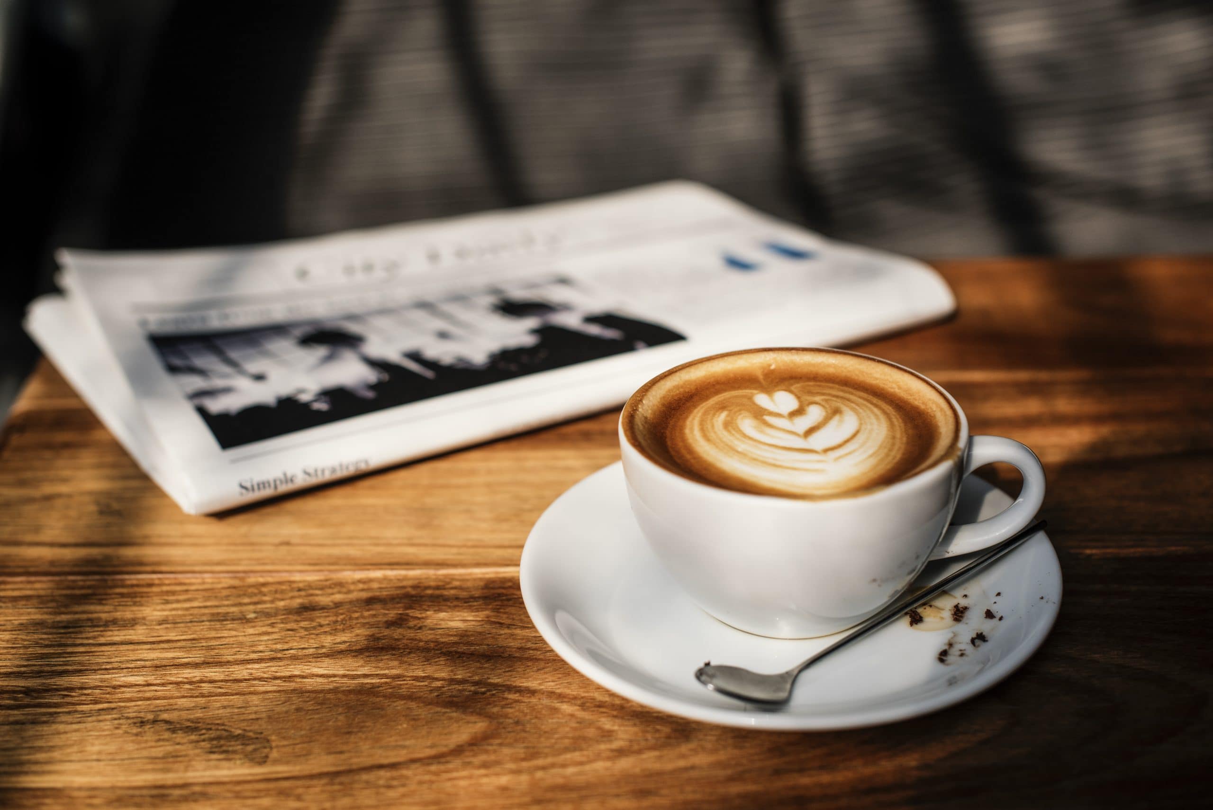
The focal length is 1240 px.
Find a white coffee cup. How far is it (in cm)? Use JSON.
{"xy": [817, 536], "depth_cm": 30.9}
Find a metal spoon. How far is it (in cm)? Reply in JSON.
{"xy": [899, 608], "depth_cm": 33.9}
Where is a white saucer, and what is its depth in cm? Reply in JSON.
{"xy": [677, 638], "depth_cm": 34.1}
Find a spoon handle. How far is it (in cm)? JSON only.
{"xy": [925, 593], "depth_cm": 34.3}
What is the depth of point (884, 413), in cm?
34.8
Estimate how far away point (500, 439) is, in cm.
47.2
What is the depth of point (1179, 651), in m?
0.33
